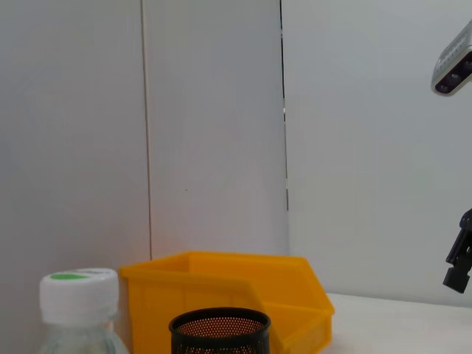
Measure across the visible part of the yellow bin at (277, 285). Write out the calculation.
True size ≈ 23.8 cm
Opposite edges: (129, 302), (330, 302)
Size in the image = 330 - 129 = 201 px
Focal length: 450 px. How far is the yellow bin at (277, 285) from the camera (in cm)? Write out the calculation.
Depth = focal length · true size / size in the image = 450 · 23.8 / 201 = 53.3 cm
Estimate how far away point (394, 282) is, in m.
0.814
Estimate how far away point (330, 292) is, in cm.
87.5
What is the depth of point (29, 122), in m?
0.445
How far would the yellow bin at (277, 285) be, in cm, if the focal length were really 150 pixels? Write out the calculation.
Depth = focal length · true size / size in the image = 150 · 23.8 / 201 = 17.8 cm
